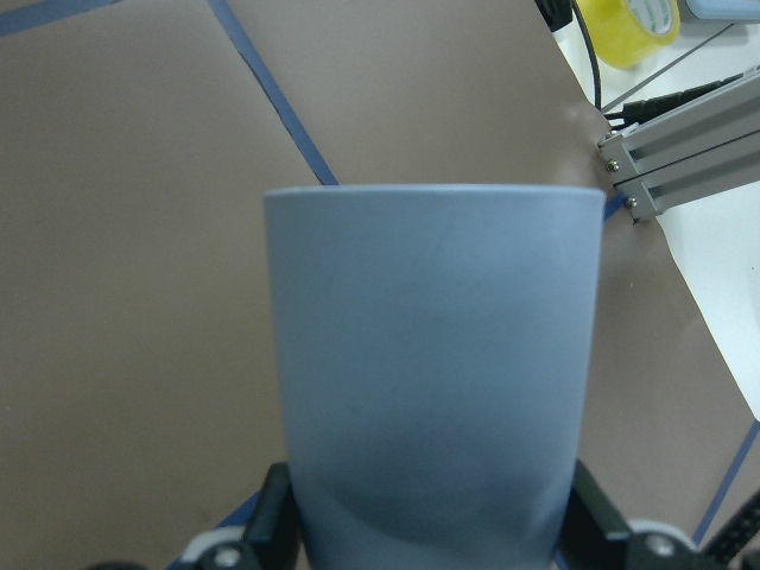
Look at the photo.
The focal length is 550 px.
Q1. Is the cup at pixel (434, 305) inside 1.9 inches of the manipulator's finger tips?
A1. no

